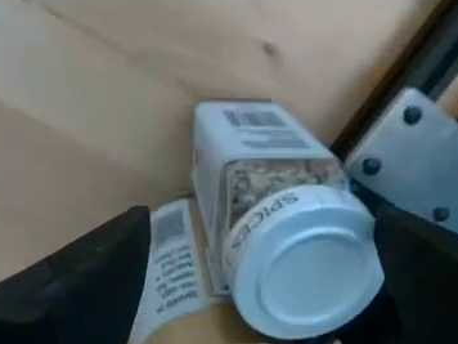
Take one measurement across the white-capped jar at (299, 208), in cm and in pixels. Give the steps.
True size: about 4.7 cm
Opposite edges: (208, 232), (352, 195)
Apparent size = sqrt((352 - 208)^2 + (232 - 195)^2) = 149 px
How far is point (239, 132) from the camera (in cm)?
15.4
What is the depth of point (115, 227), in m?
0.088
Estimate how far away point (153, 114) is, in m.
0.199
